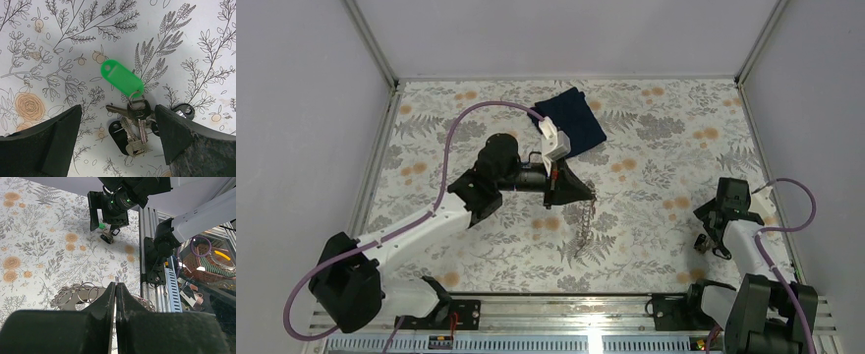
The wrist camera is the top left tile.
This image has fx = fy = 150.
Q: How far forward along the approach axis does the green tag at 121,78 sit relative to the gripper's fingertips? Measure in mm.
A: 20 mm
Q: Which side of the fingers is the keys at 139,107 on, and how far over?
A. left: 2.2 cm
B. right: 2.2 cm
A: B.
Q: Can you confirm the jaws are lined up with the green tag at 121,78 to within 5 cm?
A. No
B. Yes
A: B.
